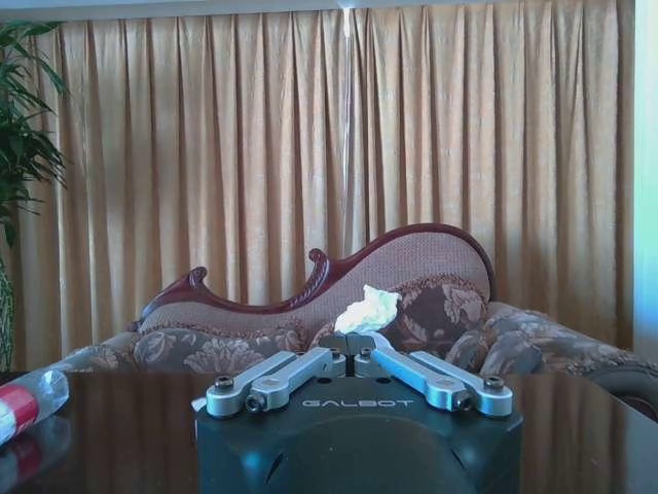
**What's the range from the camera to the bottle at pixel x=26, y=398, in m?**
~0.49 m

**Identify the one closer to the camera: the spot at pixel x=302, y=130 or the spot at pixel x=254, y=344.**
The spot at pixel x=254, y=344

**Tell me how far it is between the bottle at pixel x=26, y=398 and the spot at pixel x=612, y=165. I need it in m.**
~2.80 m

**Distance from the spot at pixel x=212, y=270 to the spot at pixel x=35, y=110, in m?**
~1.39 m

